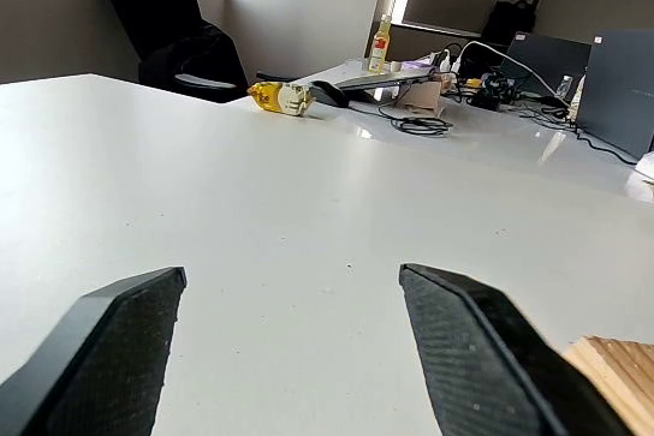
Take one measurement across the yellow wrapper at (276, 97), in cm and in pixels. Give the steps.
Actual size: about 10.2 cm
Endpoints: (248, 93), (311, 102)
Size in pixels = sqrt((311 - 248)^2 + (102 - 93)^2) = 64 px
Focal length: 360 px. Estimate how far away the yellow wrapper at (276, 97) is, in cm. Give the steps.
Distance from the camera = focal length * actual size / size in pixels = 360 * 10.2 / 64 = 57.4 cm
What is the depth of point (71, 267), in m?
0.21
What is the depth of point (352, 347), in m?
0.19
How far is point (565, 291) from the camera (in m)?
0.27
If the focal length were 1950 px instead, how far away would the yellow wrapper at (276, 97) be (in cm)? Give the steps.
Distance from the camera = focal length * actual size / size in pixels = 1950 * 10.2 / 64 = 310.8 cm
